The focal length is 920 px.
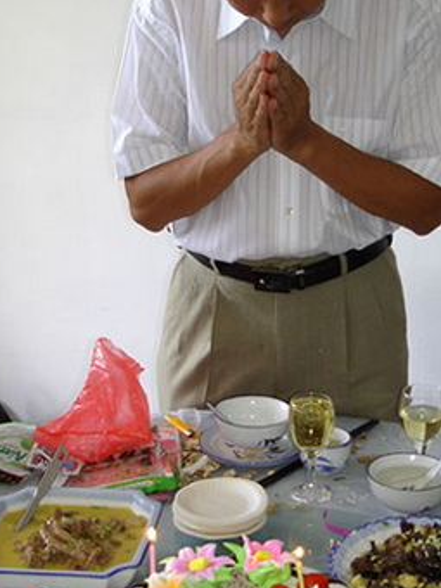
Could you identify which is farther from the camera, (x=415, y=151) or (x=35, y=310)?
(x=35, y=310)

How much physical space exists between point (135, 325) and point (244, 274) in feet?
5.65

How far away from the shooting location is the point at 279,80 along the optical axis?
1.87m

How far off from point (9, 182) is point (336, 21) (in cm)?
222

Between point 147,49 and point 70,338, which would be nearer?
point 147,49

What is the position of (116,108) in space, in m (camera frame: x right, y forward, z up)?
(-0.24, 2.17, 0.43)

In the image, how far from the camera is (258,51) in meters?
2.14

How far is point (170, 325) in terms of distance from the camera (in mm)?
2356

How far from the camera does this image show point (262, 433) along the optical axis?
1.84 meters

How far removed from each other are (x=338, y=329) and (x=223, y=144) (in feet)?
1.78

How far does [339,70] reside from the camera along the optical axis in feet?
7.07

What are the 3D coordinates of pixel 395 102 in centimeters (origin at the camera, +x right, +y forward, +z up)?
(41, 216, 44)

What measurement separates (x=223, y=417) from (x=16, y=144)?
2.34 metres

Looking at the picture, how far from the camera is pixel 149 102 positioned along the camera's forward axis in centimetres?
212

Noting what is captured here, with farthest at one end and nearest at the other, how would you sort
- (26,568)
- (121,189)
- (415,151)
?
(121,189) > (415,151) > (26,568)

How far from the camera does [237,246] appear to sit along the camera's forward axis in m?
2.17

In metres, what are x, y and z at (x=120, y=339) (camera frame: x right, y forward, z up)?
(-0.42, 3.95, -0.20)

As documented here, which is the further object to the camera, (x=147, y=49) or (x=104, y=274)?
(x=104, y=274)

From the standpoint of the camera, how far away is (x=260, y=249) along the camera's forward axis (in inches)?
85.3

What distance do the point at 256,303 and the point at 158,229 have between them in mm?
292

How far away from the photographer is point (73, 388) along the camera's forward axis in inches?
163

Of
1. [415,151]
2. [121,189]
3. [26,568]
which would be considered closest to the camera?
[26,568]

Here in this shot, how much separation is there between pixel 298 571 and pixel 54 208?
290cm
